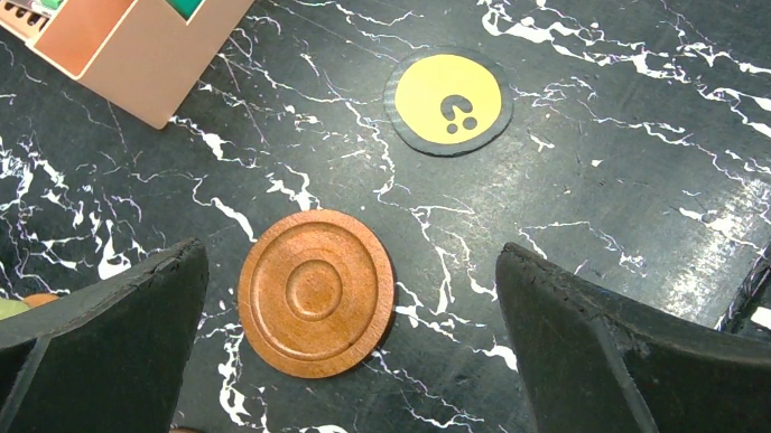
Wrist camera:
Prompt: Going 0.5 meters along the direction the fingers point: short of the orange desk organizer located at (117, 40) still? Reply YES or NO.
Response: NO

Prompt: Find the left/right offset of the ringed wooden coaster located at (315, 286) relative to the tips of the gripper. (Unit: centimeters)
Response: left 2.6 centimeters

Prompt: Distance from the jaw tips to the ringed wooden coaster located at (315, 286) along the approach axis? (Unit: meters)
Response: 0.076 meters

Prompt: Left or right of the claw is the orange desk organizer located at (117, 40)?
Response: left

